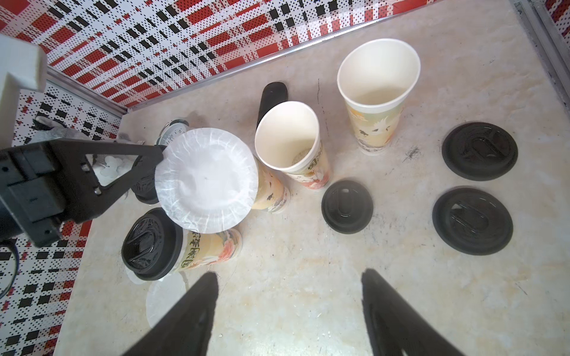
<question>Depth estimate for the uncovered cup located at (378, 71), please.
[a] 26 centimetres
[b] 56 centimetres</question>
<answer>[a] 26 centimetres</answer>
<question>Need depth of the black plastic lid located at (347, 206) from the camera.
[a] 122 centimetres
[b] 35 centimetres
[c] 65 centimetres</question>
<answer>[b] 35 centimetres</answer>
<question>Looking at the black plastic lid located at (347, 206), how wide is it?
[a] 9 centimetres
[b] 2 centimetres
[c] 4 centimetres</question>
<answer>[a] 9 centimetres</answer>
